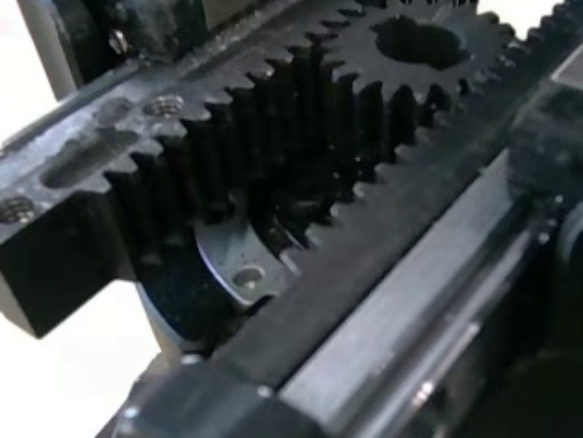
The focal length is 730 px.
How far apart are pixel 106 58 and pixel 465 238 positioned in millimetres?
38

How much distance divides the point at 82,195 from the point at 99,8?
0.77 inches

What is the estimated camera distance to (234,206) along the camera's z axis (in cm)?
7.3

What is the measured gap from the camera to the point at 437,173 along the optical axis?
55mm

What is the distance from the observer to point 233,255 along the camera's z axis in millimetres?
72

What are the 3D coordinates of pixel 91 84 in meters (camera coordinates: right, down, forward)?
(-0.017, -0.012, 0.067)

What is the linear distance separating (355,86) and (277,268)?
19 millimetres

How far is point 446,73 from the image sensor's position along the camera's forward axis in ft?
0.21

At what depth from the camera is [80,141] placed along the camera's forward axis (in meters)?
0.06

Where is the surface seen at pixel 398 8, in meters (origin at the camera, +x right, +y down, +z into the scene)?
(0.010, -0.020, 0.073)

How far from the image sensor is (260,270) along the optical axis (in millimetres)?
71

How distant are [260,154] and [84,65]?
18 millimetres

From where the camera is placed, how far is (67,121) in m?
0.06

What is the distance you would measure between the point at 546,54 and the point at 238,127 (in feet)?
0.09

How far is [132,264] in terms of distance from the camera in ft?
0.20

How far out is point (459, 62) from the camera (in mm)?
69

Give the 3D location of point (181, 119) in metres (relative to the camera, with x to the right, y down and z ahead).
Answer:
(-0.009, -0.008, 0.062)
